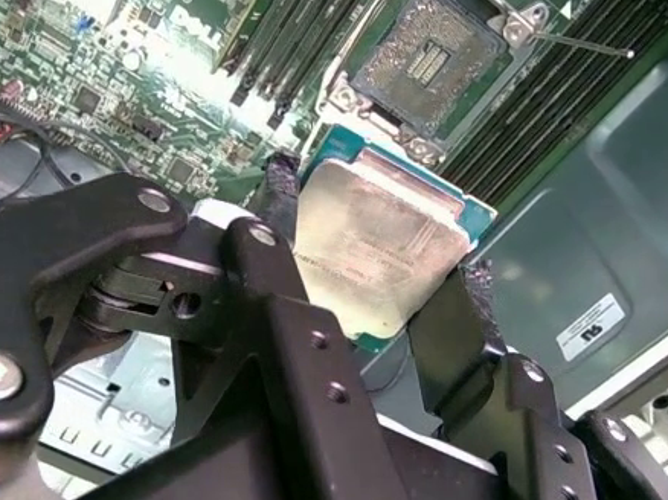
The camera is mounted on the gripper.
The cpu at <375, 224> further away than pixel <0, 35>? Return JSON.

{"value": false}

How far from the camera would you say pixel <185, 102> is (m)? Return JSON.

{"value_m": 0.31}

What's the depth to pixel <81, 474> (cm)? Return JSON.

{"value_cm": 35}

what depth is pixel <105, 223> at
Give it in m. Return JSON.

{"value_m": 0.09}

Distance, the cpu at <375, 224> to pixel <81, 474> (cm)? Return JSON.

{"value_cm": 29}

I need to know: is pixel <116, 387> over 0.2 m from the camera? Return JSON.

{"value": true}

